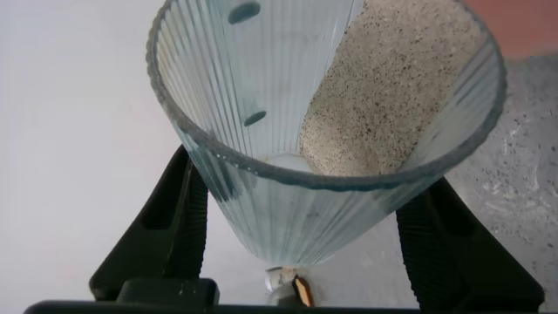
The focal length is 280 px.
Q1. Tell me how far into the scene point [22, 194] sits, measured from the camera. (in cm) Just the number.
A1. 58.4

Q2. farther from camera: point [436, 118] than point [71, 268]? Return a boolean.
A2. False

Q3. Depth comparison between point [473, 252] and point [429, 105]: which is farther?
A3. point [429, 105]

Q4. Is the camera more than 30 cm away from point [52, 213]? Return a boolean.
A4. True

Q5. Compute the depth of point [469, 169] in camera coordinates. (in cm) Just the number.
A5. 23.9

